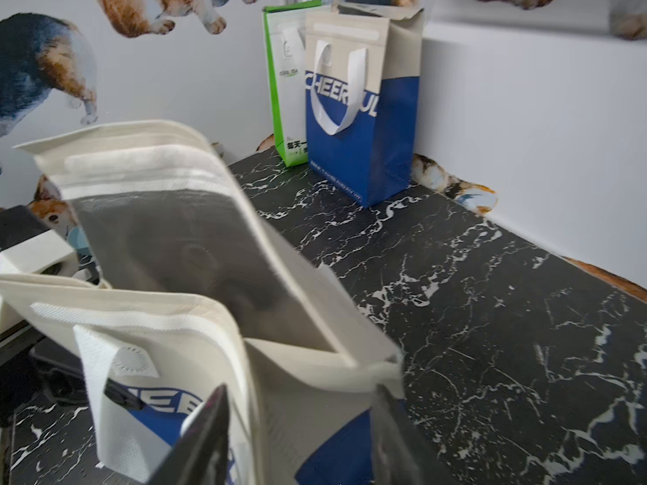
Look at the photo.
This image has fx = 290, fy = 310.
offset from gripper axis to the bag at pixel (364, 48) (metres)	0.084 right / 0.125 up
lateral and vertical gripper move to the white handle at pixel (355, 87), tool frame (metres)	0.075 right / 0.078 up
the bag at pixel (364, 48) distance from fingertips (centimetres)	44.1
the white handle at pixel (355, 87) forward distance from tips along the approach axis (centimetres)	41.2
